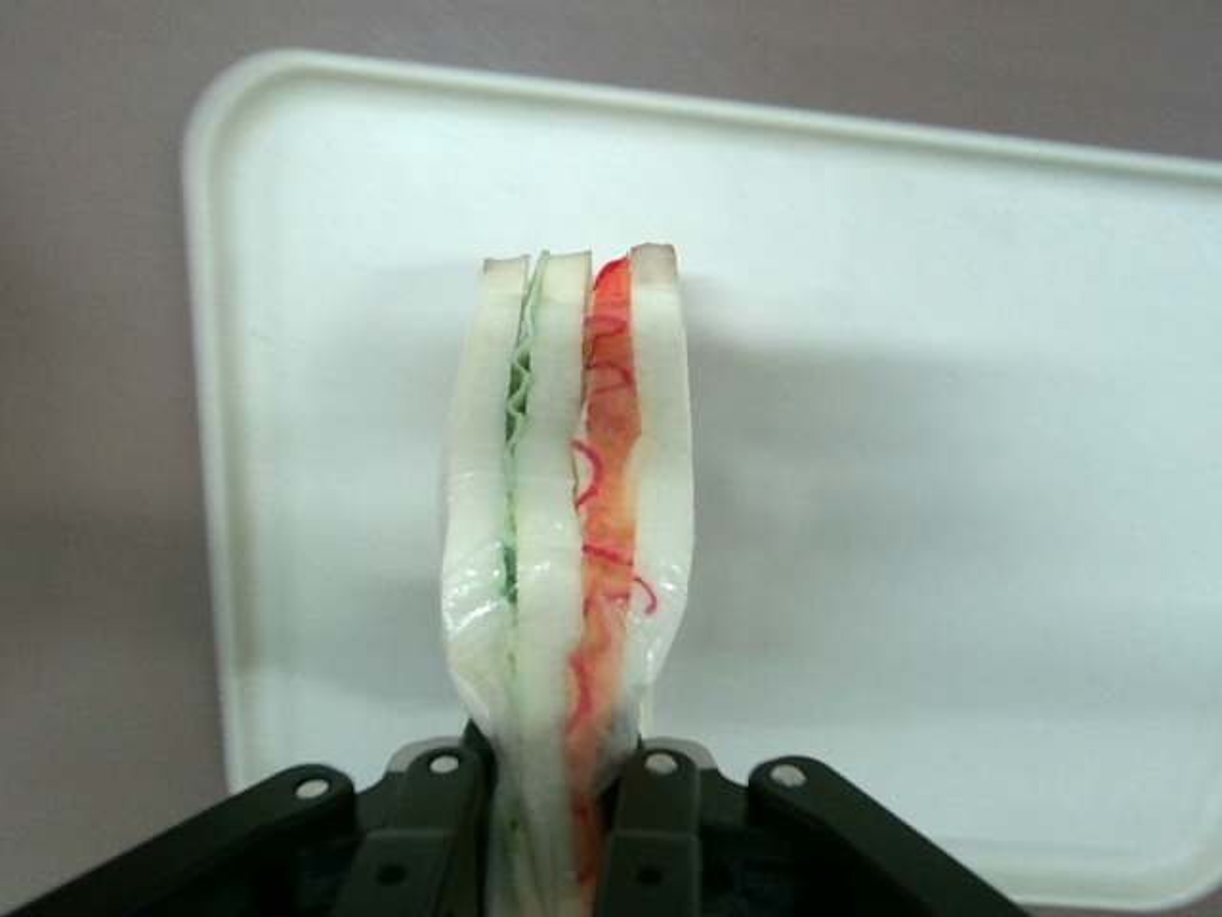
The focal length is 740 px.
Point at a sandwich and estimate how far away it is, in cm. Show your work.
Position in the image: (568, 574)
Edge pixels: (440, 579), (688, 579)
Apparent span = 688 − 440 = 248 px
Actual span ≈ 4.6 cm
Distance = focal length × actual span ÷ apparent span = 740 × 4.6 ÷ 248 = 13.7 cm
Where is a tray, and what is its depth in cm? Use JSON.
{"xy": [953, 423], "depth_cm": 23.8}
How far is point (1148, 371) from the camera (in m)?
0.234
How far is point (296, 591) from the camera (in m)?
0.250
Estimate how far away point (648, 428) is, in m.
0.147
